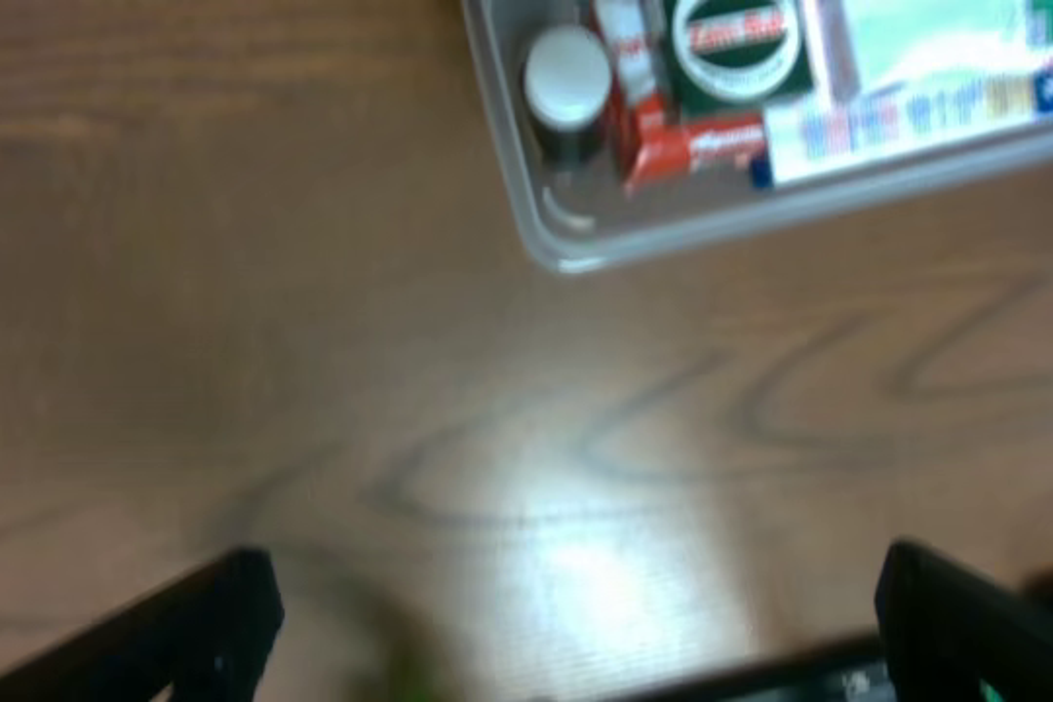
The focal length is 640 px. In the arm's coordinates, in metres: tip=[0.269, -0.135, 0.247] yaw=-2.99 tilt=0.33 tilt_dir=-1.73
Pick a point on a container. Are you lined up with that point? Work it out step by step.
Container: at (572, 213)
Where the gripper would land: (511, 347)
Error right in the picture: about 0.032 m
Error up in the picture: about 0.072 m
Picture right, in the arm's axes = (cos(yaw), sin(yaw)) = (cos(-2.99), sin(-2.99)) = (-0.989, -0.151)
Picture up, in the arm's axes = (-sin(yaw), cos(yaw)) = (0.151, -0.989)
Move = error right * picture right + error up * picture up = 0.032 * (-0.989, -0.151) + 0.072 * (0.151, -0.989) = (-0.021, -0.076) m
New position = tip + move = (0.269, -0.135) + (-0.021, -0.076) = (0.248, -0.211) m
Length of the move = sqrt((-0.021)^2 + (-0.076)^2) = 0.079 m
Lined up (within 0.02 m)? 0.079 >= 0.02, so no
